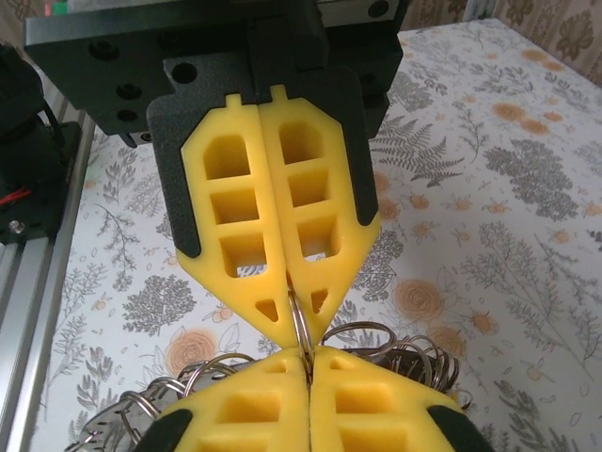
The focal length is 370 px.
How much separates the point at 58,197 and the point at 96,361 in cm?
20.6

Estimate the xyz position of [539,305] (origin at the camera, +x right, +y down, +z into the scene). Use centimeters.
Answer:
(20.0, 6.8, 30.8)

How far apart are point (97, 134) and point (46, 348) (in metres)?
0.302

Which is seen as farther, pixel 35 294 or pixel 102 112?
pixel 35 294

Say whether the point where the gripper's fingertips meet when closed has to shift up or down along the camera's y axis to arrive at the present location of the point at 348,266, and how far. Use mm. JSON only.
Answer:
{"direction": "up", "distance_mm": 26}

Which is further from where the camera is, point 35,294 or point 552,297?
point 35,294

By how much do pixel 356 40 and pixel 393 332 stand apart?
0.234 metres

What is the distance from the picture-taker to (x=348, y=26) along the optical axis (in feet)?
0.376

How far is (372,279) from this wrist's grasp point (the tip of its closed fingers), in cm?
24.6

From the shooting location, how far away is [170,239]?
36.9cm

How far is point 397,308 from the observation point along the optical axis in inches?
12.28

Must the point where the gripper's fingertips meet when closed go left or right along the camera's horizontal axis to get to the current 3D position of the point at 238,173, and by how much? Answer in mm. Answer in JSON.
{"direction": "left", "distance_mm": 19}

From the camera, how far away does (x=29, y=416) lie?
0.875 ft

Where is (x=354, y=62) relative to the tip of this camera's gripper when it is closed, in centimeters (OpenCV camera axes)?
(1.5, -8.9, 2.6)

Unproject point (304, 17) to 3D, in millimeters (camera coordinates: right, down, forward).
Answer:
(0, -52, 92)

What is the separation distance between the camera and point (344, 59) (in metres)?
0.120

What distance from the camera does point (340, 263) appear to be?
92mm

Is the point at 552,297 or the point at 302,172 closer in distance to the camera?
the point at 302,172

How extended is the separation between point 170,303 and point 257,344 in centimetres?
8.8

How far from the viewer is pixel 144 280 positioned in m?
0.339

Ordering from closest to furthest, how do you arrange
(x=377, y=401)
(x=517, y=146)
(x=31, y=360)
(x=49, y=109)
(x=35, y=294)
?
(x=377, y=401) < (x=31, y=360) < (x=35, y=294) < (x=49, y=109) < (x=517, y=146)

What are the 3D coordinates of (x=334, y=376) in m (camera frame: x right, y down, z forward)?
(0.006, 0.030, 0.074)

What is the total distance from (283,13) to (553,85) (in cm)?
59.0

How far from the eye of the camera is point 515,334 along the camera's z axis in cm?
29.3

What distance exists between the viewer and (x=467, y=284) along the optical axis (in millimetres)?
324

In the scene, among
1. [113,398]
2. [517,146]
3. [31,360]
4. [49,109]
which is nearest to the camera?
[113,398]

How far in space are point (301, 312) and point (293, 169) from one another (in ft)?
0.116
